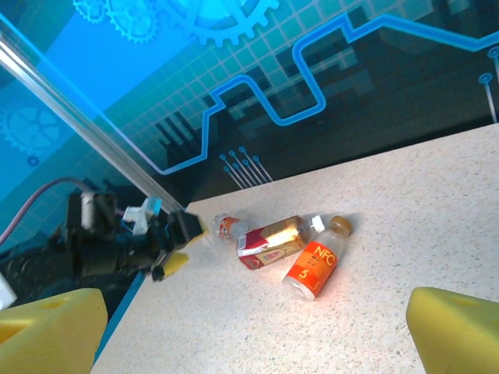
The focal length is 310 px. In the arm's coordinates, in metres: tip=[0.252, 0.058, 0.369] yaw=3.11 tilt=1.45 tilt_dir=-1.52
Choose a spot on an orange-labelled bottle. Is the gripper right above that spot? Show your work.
Orange-labelled bottle: at (306, 280)
Going straight down, the gripper lands: below the picture
Offset right in the picture ≈ -0.106 m
Offset up in the picture ≈ 0.259 m
Picture right, in the arm's axes = (cos(yaw), sin(yaw)) = (cos(3.11), sin(3.11)) = (-1.000, 0.032)
Picture up, in the arm's axes = (-sin(yaw), cos(yaw)) = (-0.032, -1.000)
Move = offset right * picture right + offset up * picture up = -0.106 * (-1.000, 0.032) + 0.259 * (-0.032, -1.000) = (0.098, -0.262) m
New position = tip + move = (0.252, 0.058) + (0.098, -0.262) = (0.350, -0.204) m
Distance to move = sqrt(0.098^2 + (-0.262)^2) = 0.280 m
Lined up (within 0.02 m)? 0.280 >= 0.02, so no
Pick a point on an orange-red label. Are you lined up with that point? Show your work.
Orange-red label: at (316, 262)
Going straight down, the gripper lands: below the picture
Offset right in the picture ≈ -0.084 m
Offset up in the picture ≈ 0.284 m
Picture right, in the arm's axes = (cos(yaw), sin(yaw)) = (cos(3.11), sin(3.11)) = (-1.000, 0.032)
Picture up, in the arm's axes = (-sin(yaw), cos(yaw)) = (-0.032, -1.000)
Move = offset right * picture right + offset up * picture up = -0.084 * (-1.000, 0.032) + 0.284 * (-0.032, -1.000) = (0.075, -0.287) m
New position = tip + move = (0.252, 0.058) + (0.075, -0.287) = (0.327, -0.229) m
Distance to move = sqrt(0.075^2 + (-0.287)^2) = 0.297 m
Lined up (within 0.02 m)? 0.297 >= 0.02, so no
